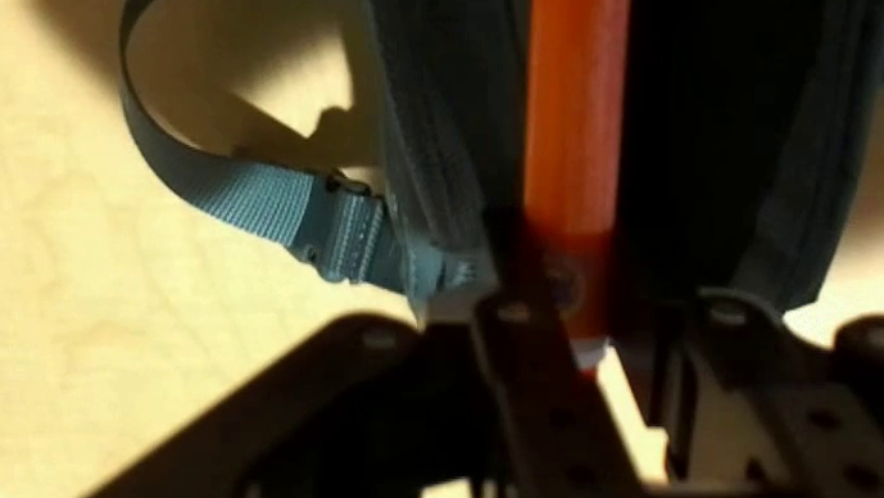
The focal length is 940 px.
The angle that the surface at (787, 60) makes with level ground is 67°.
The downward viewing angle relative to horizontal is 68°.
